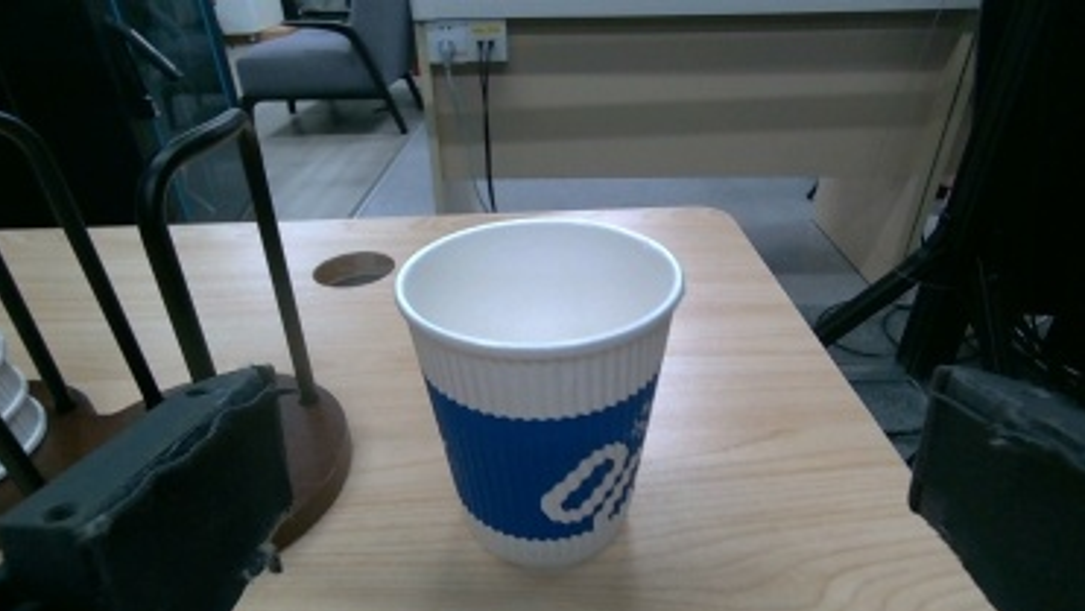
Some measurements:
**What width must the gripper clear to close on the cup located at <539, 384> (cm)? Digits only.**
6.6

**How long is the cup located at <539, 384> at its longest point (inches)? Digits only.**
4.2

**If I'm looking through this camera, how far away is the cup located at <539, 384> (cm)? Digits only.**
15.4

